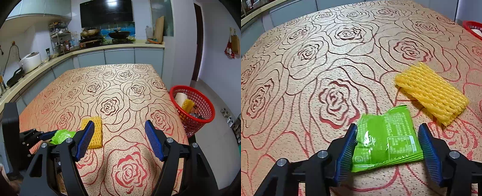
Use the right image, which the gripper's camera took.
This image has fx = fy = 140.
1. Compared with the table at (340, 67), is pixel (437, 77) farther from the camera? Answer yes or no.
No.
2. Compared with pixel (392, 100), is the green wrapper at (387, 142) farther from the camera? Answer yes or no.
No.
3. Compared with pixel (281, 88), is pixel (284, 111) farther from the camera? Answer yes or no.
No.
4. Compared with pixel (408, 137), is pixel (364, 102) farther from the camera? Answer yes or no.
Yes.
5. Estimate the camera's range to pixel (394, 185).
0.095 metres.
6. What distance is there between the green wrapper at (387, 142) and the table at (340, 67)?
0.135 metres.
